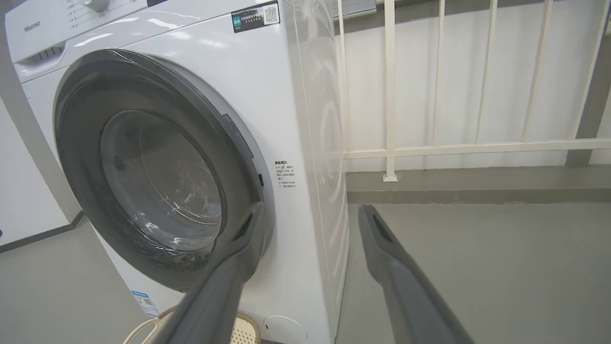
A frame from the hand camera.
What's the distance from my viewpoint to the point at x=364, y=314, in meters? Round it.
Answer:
Depth: 0.62 meters.
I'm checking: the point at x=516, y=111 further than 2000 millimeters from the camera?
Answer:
no
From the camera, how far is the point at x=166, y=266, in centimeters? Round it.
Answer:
48 centimeters or so.
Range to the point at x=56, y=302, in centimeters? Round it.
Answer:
Roughly 80 centimeters from the viewpoint.
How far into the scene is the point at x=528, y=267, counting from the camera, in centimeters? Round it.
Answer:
About 66 centimeters from the camera.
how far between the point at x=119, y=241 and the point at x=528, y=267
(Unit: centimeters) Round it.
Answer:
Roughly 109 centimeters.
